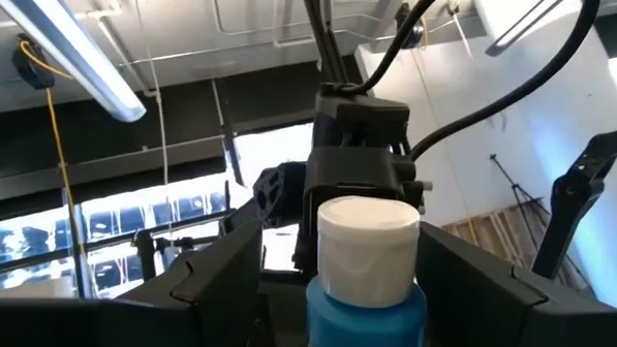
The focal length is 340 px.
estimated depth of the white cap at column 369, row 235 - 0.07 m
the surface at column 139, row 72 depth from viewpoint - 3.19 m
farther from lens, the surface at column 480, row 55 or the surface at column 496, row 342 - the surface at column 480, row 55
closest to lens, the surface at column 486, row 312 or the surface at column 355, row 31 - the surface at column 486, row 312
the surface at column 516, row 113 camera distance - 3.39 m
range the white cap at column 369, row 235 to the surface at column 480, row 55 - 4.17 m
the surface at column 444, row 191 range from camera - 3.43 m
